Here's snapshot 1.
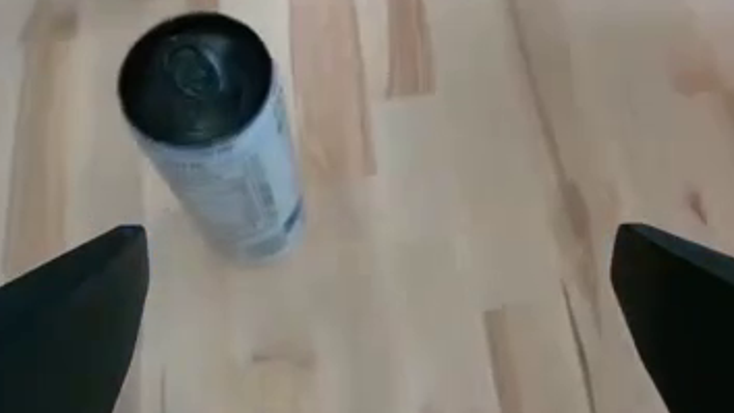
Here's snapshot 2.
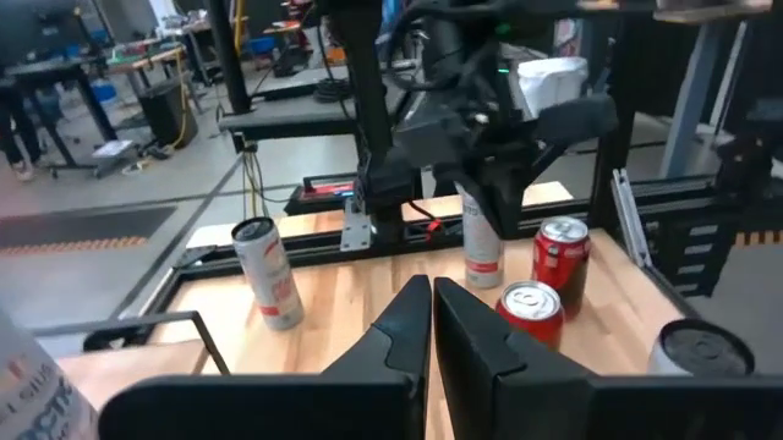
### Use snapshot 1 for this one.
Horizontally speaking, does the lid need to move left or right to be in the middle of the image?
right

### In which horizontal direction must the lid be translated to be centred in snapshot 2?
left

